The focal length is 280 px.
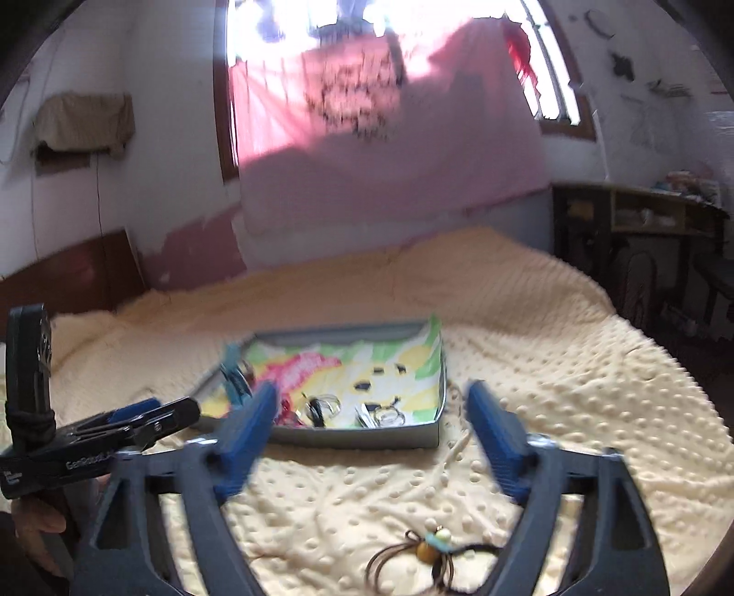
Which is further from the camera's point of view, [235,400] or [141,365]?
[141,365]

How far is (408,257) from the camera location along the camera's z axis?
0.97 metres

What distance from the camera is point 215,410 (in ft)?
1.14

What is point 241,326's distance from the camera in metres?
0.73

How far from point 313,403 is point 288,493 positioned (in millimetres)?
145

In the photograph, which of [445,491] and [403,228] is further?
[403,228]

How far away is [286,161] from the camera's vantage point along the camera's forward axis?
3.466 ft

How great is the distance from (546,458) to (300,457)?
9.92 inches

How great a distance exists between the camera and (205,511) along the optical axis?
4.6 cm

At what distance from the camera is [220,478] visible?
0.205ft

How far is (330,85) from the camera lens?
3.019 ft

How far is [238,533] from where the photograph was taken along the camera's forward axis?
0.539 ft

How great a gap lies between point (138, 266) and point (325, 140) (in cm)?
142.2

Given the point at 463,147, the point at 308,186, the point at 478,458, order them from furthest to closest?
the point at 308,186 > the point at 463,147 > the point at 478,458

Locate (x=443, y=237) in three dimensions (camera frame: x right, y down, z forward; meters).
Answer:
(0.262, -0.254, 0.948)

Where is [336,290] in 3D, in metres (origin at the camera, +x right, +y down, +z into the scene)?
(-0.109, -0.062, 0.942)

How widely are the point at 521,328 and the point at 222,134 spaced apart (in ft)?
4.75
